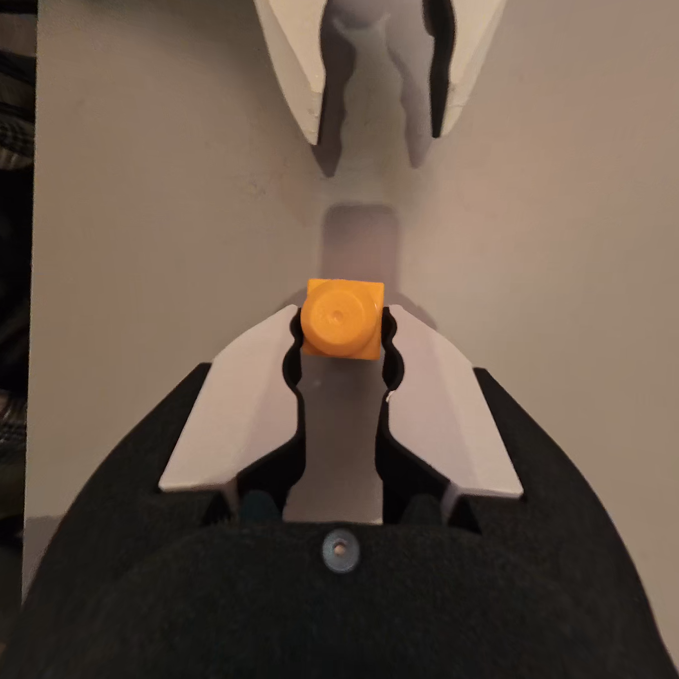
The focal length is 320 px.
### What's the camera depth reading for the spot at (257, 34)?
202 millimetres

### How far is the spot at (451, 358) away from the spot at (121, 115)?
270 millimetres

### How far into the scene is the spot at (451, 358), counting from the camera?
97 millimetres

